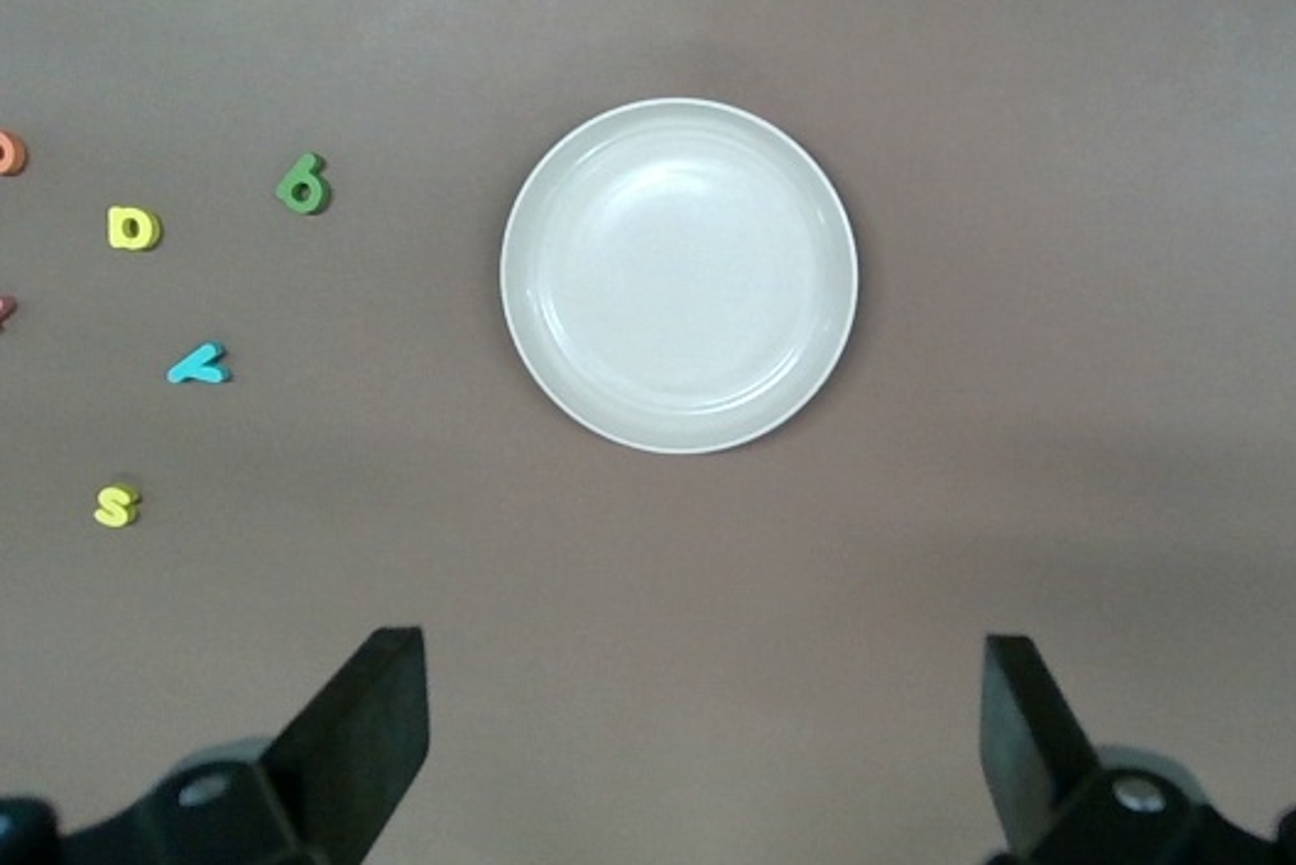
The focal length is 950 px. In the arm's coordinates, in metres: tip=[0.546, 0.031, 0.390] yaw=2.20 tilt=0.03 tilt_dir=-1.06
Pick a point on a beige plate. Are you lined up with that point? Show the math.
Beige plate: pixel (679, 275)
Spot straight below the gripper: (769, 337)
Error right in the image: about -0.050 m
Error up in the image: about 0.036 m
Image right, in the arm's axes = (cos(yaw), sin(yaw)) = (cos(2.20), sin(2.20)) = (-0.589, 0.808)
Image up, in the arm's axes = (-sin(yaw), cos(yaw)) = (-0.808, -0.589)
Move = error right * image right + error up * image up = -0.050 * (-0.589, 0.808) + 0.036 * (-0.808, -0.589) = (0.000, -0.062) m
Goal = tip + move = (0.546, 0.031) + (0.000, -0.062) = (0.546, -0.031) m
Length of the move = sqrt(0.000^2 + (-0.062)^2) = 0.062 m
Lined up (within 0.02 m)? 0.062 >= 0.02, so no
